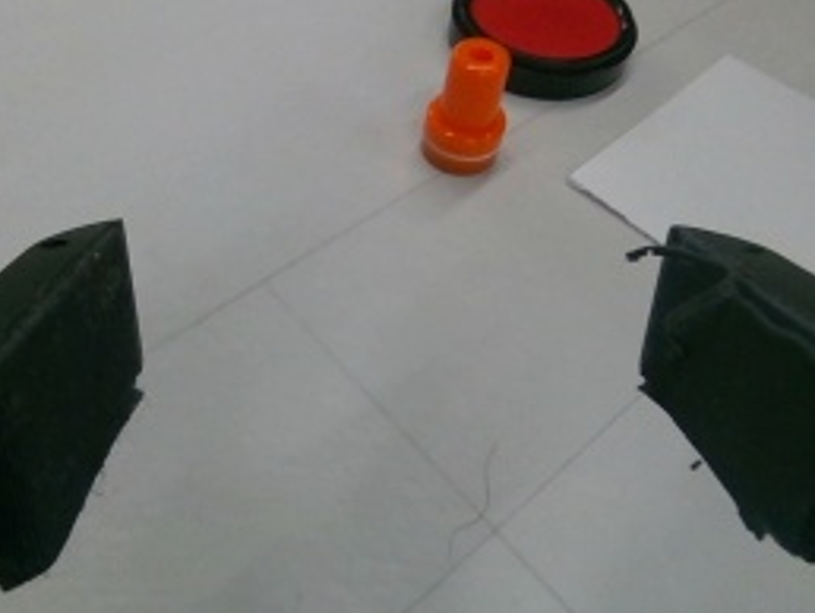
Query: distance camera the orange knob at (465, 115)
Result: Looks like 0.209 m.
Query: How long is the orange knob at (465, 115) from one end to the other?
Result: It comes to about 0.040 m.
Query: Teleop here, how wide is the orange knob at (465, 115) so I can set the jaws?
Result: Around 0.022 m, I'd say.
